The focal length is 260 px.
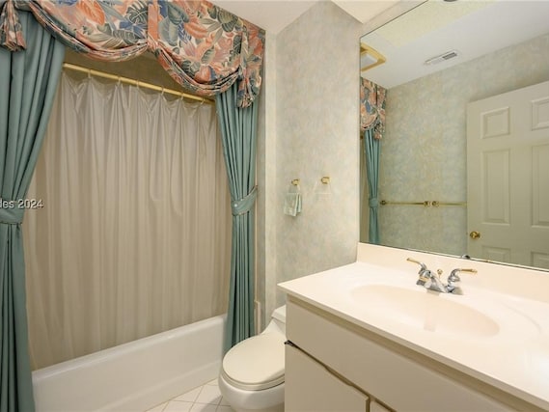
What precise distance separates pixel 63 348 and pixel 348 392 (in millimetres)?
1499

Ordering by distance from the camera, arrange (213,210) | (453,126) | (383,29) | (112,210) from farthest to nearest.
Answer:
(213,210) > (112,210) > (383,29) > (453,126)

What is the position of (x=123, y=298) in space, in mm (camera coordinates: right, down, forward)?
(-898, 553, 1555)

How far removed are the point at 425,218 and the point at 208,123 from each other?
146cm

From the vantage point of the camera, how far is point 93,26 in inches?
48.1

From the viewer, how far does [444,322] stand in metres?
0.87

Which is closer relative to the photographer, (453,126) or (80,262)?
(453,126)

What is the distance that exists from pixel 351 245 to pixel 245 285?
0.81m

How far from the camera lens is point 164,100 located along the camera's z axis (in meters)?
1.66

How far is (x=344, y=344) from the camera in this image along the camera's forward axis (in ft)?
2.48

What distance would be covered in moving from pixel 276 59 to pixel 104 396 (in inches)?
90.7

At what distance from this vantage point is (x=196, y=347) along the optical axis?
5.54 feet

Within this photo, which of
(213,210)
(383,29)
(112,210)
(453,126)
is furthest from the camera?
(213,210)

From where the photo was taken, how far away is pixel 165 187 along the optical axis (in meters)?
1.67

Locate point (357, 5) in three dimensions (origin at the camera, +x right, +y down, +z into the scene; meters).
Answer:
(0.38, -0.92, 1.18)

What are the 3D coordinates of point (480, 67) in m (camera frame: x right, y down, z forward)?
(0.76, -0.52, 0.95)

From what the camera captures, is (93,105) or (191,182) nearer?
(93,105)

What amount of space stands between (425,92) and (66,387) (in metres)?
2.18

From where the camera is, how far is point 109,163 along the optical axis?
4.89 ft

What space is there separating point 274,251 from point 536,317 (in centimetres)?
139

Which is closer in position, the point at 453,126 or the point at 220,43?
the point at 453,126

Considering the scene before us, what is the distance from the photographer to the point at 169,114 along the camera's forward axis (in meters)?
1.68

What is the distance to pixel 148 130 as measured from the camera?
1.61 m
